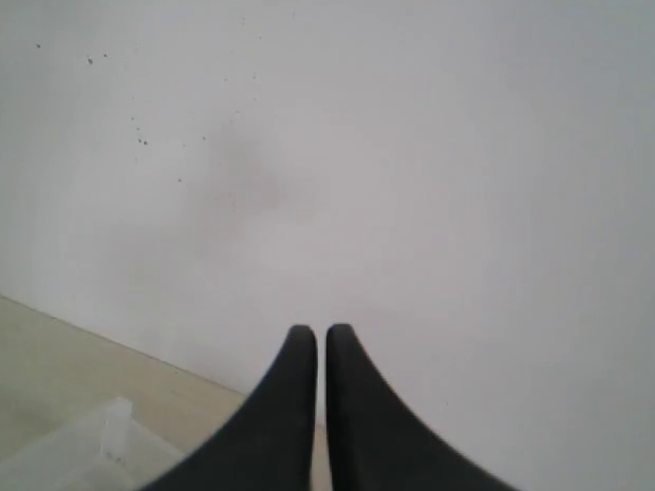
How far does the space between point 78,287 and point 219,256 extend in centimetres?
25.6

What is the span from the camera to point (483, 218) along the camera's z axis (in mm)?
593

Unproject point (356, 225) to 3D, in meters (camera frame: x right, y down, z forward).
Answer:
(0.036, -0.023, 0.643)

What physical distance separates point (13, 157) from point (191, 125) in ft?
1.037

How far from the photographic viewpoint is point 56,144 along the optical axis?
756 millimetres

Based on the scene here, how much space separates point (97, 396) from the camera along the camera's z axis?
0.697 m

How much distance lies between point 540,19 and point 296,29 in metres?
0.265

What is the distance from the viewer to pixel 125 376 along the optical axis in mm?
754

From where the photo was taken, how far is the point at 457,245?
0.610m

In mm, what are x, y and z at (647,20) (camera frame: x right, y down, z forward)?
(307, -217, 497)

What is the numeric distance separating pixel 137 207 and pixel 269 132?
0.235m

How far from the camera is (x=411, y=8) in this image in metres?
0.557

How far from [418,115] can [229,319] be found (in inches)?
15.14

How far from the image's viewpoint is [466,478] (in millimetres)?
65

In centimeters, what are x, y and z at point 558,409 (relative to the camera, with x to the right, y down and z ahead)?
(27.3, 19.4, 62.7)

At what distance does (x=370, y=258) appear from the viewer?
649 mm

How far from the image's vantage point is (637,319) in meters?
0.572

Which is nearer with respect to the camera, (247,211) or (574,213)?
(574,213)

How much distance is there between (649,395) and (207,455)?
0.654 m

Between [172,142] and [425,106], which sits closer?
[425,106]
